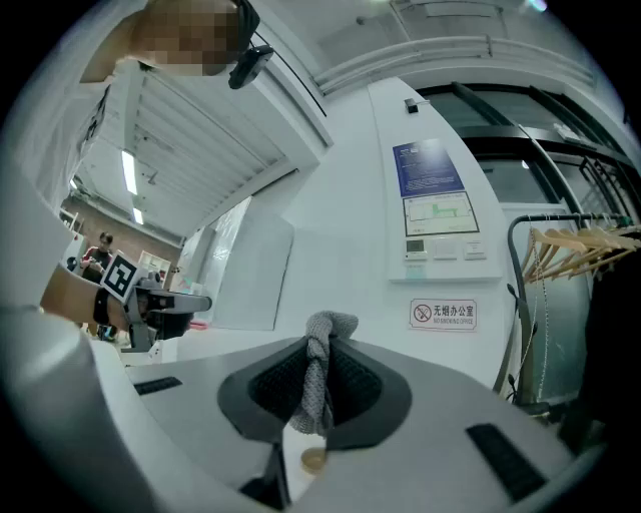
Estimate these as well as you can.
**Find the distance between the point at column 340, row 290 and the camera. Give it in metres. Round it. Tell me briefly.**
Maybe 0.70 m.

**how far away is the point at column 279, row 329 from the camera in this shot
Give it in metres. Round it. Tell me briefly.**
Looks like 0.78 m.

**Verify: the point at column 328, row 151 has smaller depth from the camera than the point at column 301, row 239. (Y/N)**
N

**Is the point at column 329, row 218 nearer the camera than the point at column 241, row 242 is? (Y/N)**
N

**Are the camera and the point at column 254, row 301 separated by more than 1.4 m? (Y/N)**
N

